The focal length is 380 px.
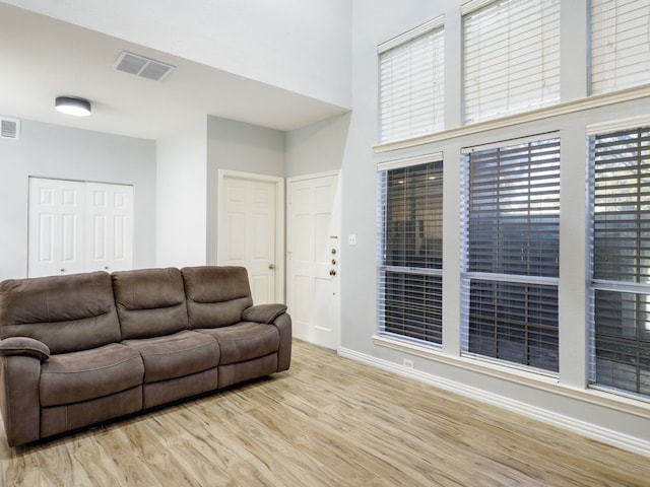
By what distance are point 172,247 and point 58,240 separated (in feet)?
4.33

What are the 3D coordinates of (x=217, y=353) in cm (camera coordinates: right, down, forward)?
(-88, 91, 315)

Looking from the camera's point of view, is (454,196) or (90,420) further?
(454,196)

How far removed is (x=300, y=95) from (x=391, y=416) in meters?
2.97

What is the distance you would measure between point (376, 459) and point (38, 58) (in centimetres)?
378

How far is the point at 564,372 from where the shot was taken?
267 centimetres

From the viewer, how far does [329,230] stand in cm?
450

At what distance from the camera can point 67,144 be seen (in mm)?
4805

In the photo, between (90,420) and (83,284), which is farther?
(83,284)

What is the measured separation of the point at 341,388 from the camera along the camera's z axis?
3.37 m

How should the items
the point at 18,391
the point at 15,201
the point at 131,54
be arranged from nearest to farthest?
the point at 18,391 < the point at 131,54 < the point at 15,201

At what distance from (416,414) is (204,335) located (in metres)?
1.82

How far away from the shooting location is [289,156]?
5023 mm

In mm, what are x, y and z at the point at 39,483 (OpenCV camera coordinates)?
(-1519, 1276, 2029)

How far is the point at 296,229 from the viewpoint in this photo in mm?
4934

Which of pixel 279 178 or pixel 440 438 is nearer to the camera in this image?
pixel 440 438

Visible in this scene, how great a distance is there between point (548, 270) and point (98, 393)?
324 centimetres

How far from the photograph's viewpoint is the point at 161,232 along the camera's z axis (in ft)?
17.6

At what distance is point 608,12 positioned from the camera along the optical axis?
8.31ft

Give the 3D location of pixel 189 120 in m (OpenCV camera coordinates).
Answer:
(-1.61, -1.47, 4.55)

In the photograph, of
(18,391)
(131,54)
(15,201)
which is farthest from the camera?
(15,201)

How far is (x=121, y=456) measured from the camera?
2299 millimetres

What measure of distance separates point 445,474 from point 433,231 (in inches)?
78.1
